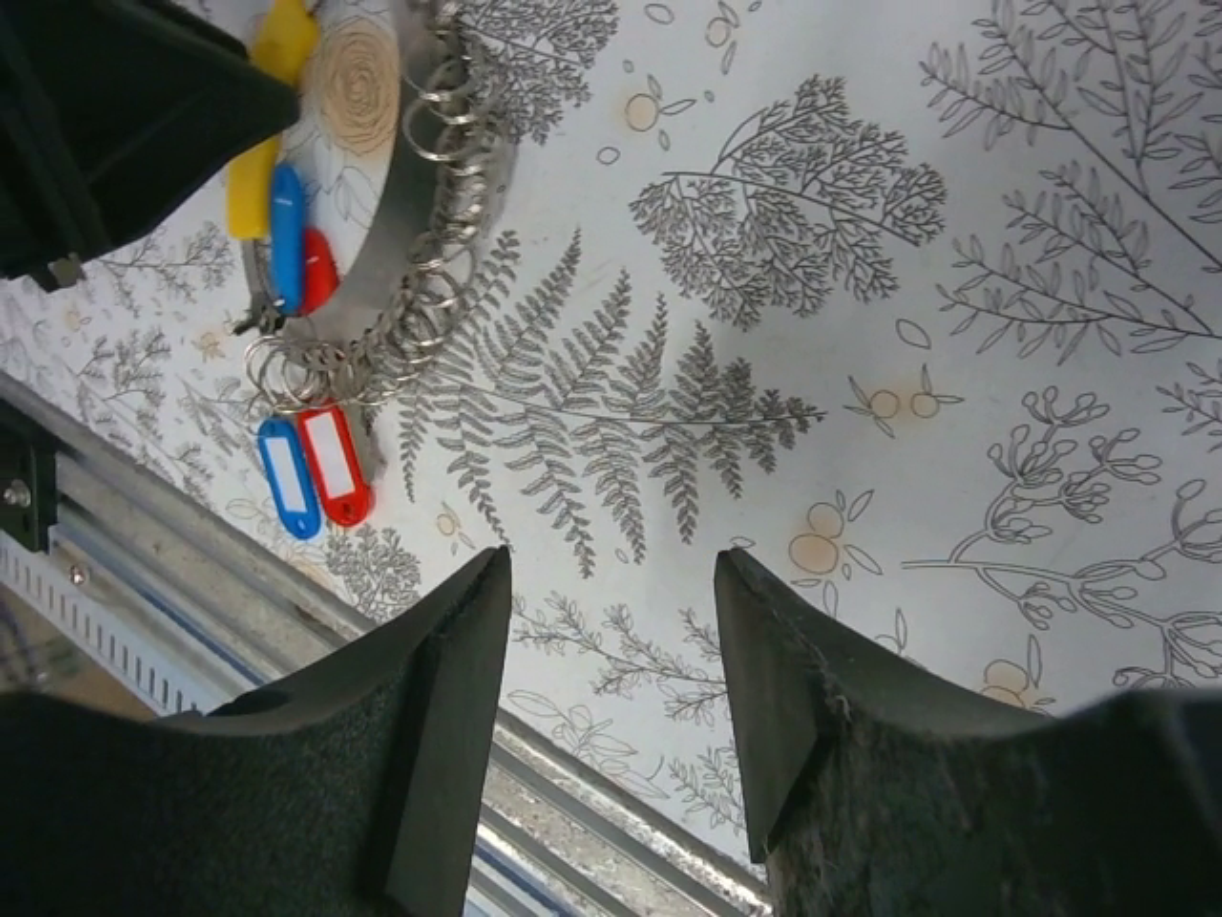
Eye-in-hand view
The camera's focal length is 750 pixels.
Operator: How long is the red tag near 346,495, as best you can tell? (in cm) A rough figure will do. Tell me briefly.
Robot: Around 4 cm, longest side.
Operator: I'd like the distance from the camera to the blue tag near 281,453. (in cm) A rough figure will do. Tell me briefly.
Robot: Looks like 27 cm.
